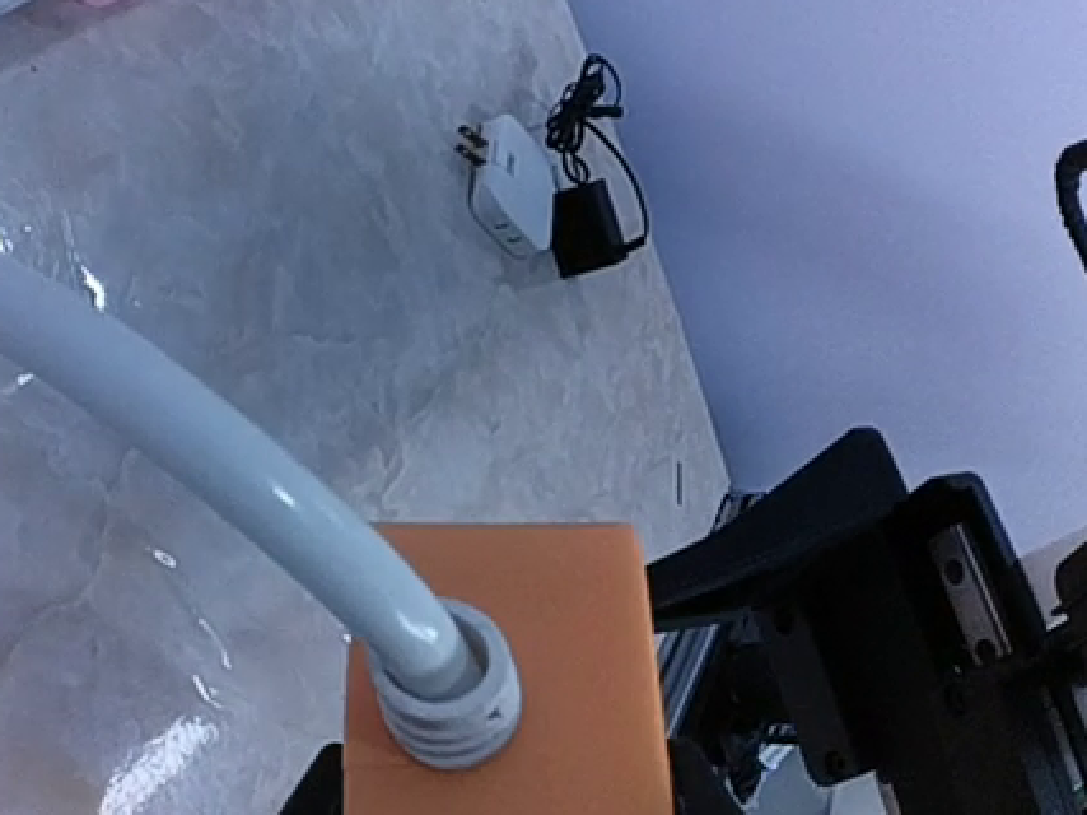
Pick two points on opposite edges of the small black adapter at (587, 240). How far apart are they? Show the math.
Physical span ≈ 4.7 cm
Endpoints: (571, 189), (597, 269)
Span in pixels = √((597 - 571)² + (269 - 189)²) = 84 px
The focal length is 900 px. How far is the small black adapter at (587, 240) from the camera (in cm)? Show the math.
Distance = focal length × physical span / span in pixels = 900 × 4.7 / 84 = 50.4 cm
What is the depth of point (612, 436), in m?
0.533
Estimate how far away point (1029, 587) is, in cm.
16.6
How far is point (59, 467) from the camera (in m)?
0.224
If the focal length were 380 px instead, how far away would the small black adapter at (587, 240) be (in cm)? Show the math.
Distance = focal length × physical span / span in pixels = 380 × 4.7 / 84 = 21.3 cm
